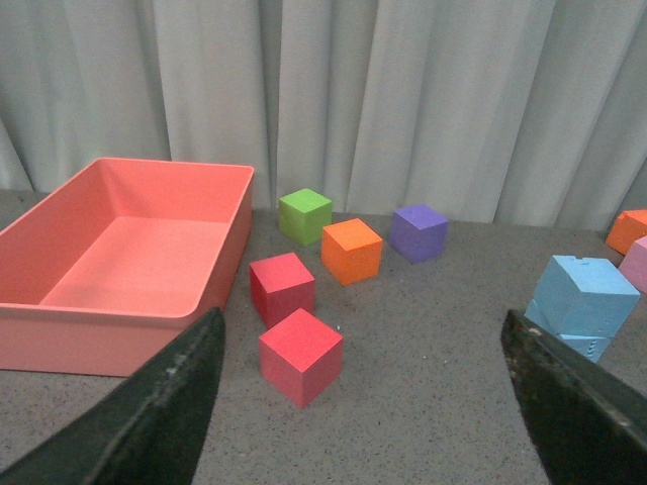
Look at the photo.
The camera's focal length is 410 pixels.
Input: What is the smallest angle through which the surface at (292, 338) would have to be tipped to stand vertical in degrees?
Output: 88
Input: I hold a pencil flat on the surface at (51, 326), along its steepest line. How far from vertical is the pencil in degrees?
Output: 5
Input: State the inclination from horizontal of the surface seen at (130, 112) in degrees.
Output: 88
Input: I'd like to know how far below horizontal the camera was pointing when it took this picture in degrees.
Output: 32
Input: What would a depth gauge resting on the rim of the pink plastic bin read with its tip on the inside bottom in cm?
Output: 10
